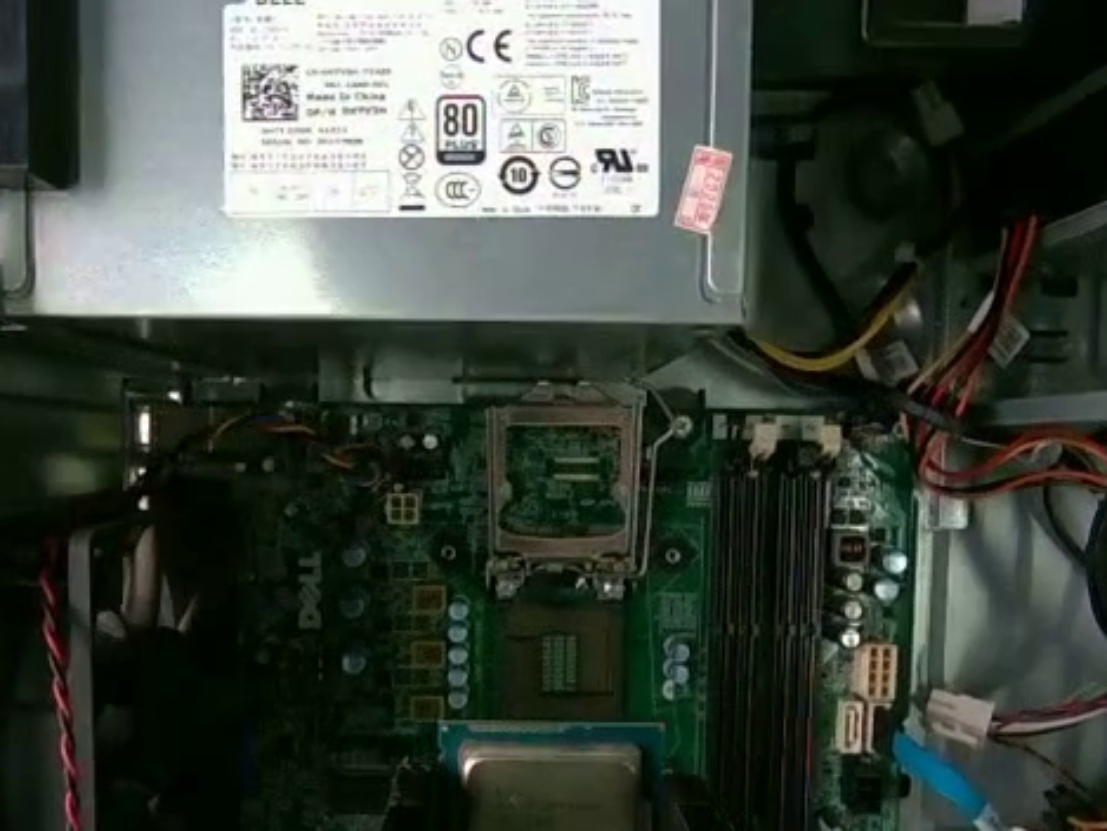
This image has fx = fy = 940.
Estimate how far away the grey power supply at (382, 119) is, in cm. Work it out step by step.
Physical span ≈ 11.9 cm
Edge pixels: (82, 114), (748, 127)
Span in pixels = √((748 - 82)² + (127 - 114)²) = 666 px
Depth = focal length × physical span / span in pixels = 940 × 11.9 / 666 = 16.8 cm
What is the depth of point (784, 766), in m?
0.313
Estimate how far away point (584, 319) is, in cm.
16.9
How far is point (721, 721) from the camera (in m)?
0.313
